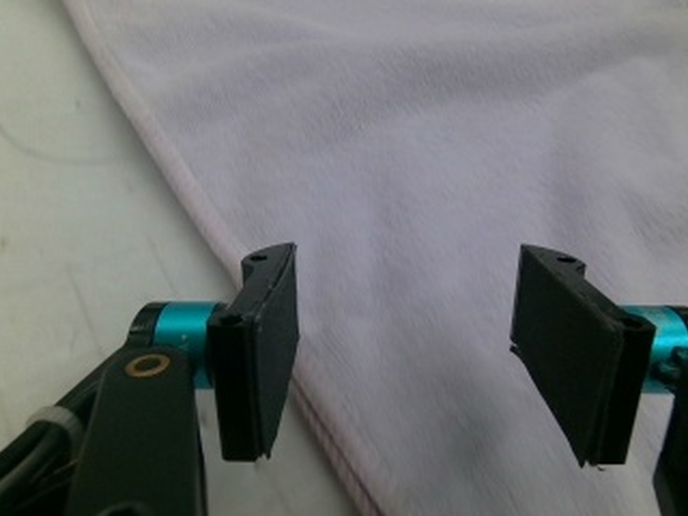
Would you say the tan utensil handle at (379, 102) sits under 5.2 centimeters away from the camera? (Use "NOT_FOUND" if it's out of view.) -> NOT_FOUND
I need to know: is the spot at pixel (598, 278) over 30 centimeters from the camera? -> No
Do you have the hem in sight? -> Yes
